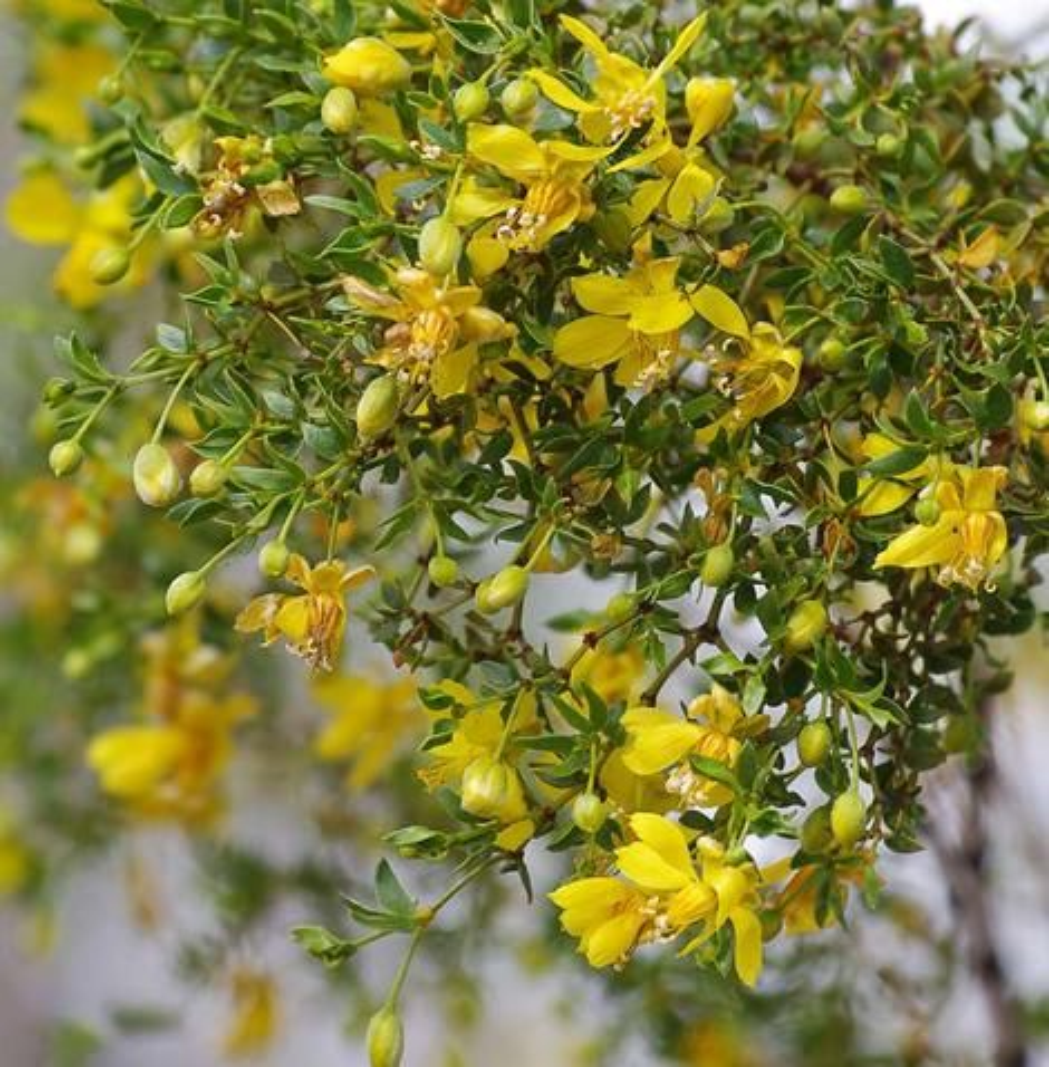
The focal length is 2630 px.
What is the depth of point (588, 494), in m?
0.37
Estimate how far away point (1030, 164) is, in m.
0.43
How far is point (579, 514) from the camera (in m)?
0.37
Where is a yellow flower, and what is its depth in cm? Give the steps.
Location: (429, 329)
Opposite edges: (344, 280), (478, 356)
Apparent span = sqrt((478 - 344)**2 + (356 - 280)**2) = 154 px
Real span ~ 2.0 cm
Distance = focal length * real span / apparent span = 2630 * 2.0 / 154 = 34.2 cm
